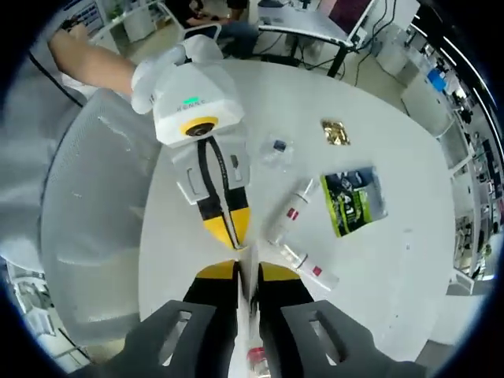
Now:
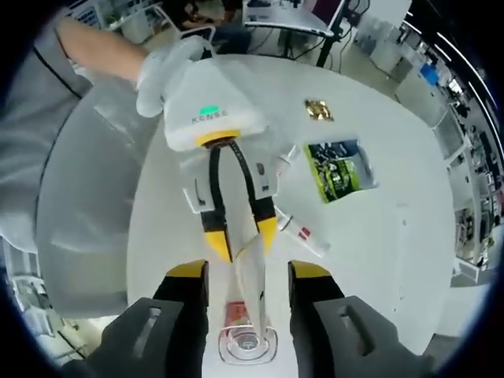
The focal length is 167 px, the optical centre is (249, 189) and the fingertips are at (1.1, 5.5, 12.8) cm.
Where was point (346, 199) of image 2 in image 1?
[358, 232]
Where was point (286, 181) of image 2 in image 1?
[302, 220]
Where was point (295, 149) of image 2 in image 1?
[313, 182]
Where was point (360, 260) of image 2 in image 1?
[364, 288]
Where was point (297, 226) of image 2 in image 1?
[310, 264]
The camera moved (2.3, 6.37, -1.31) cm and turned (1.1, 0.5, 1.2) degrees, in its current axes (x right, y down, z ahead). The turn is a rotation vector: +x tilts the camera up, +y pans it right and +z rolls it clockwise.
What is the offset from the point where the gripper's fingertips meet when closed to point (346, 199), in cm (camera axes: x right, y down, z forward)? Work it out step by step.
Same point in image 1: (358, 232)
Lens distortion: too large to triangulate
Estimated depth ≈ 27.7 cm
Right of the camera ≈ 18.5 cm
Down from the camera ≈ 1.9 cm
Offset = (right, down, depth) − fingertips = (18.5, 1.9, 27.7) − (1.1, 5.5, 12.8) = (17.4, -3.6, 14.9) cm
Between the fingers? no
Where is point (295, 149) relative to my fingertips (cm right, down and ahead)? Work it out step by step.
Same point in image 1: (313, 182)
Lens distortion: small
Without the rotation = (313, 182) rotated by (-1.1, -0.5, -1.2) degrees = (311, 184)
Shift in y = 184 − 149 = 35 px
Pixels from centre = 184 − 189 = -5 px
Depth = (focal length × move down − pixels from centre × move ahead) ÷ shift = (167 × 6.37 − (-5) × (-1.31)) ÷ 35 = (1063.79 − 6.55) ÷ 35 = 1057.24 ÷ 35 = 30.2 cm
Right of the camera ≈ 8.9 cm
Down from the camera ≈ -7.8 cm
Offset = (right, down, depth) − fingertips = (8.9, -7.8, 30.2) − (1.1, 5.5, 12.8) = (7.8, -13.3, 17.4) cm
Between the fingers? no
